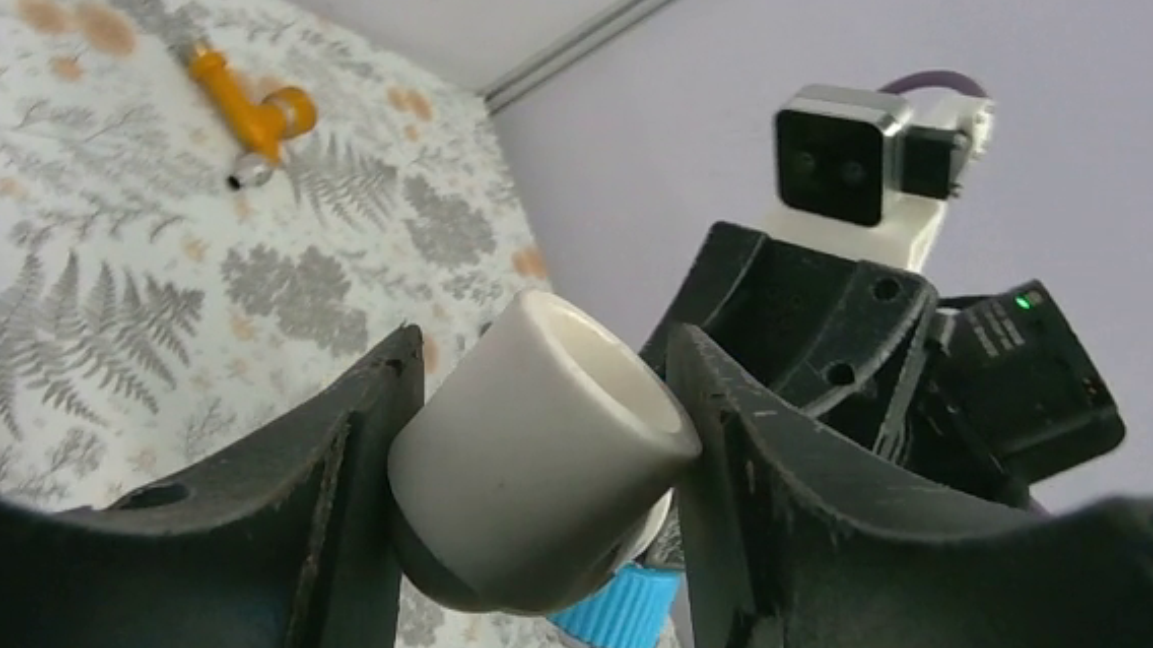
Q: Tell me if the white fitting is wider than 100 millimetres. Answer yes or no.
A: No
